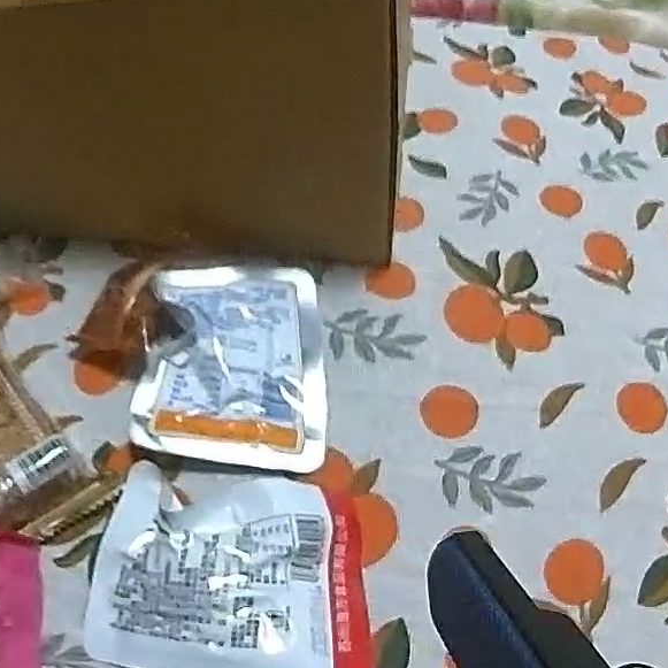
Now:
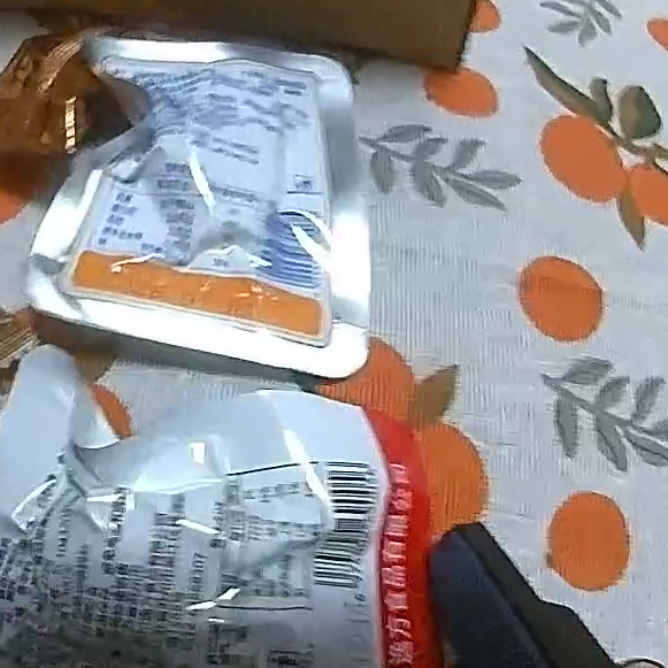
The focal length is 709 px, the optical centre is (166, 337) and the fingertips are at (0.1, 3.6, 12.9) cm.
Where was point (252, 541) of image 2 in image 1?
[255, 555]
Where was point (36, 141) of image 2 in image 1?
[124, 343]
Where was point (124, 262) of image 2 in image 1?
[183, 415]
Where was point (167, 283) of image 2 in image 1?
[208, 426]
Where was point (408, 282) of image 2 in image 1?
[350, 412]
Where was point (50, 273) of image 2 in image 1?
[141, 423]
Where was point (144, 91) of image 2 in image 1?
[187, 309]
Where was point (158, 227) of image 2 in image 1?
[201, 393]
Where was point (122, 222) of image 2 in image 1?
[180, 391]
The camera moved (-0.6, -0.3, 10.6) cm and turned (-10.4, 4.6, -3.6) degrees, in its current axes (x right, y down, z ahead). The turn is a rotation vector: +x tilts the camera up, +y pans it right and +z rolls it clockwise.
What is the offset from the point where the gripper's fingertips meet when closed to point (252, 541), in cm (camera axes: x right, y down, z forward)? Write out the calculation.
Same point in image 1: (255, 555)
Lens distortion: too large to triangulate
Depth by eye ≈ 10.5 cm
Right of the camera = (x - centre x) × depth / focal length = (252 - 166) × 10.5 / 709 = 1.3 cm
Down from the camera = (y - centre y) × depth / focal length = (541 - 337) × 10.5 / 709 = 3.0 cm
From the fingertips = (right, down, depth) - fingertips = (1.3, 3.0, 10.5) - (0.1, 3.6, 12.9) = (1.2, -0.6, -2.4) cm
Between the fingers? maybe
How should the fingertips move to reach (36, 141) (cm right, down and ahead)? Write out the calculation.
Same point in image 1: (124, 343)
Lens distortion: too large to triangulate
Depth by eye ≈ 15.1 cm
Right of the camera ≈ -2.9 cm
Down from the camera ≈ -4.3 cm
From the fingertips = (right, down, depth) - fingertips = (-2.9, -4.3, 15.1) - (0.1, 3.6, 12.9) = (-3.0, -7.9, 2.2) cm
Between the fingers? no
